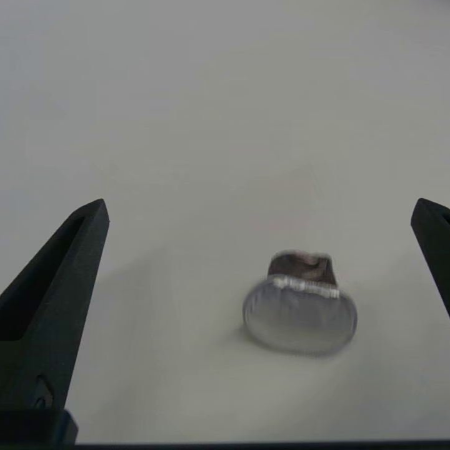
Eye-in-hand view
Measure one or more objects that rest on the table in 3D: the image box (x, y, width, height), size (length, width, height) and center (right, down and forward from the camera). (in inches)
1. silver metal knob: [243, 251, 114, 105]; [1.3, 1.3, 1.2]; [0.9, 1.0, 5.3] in

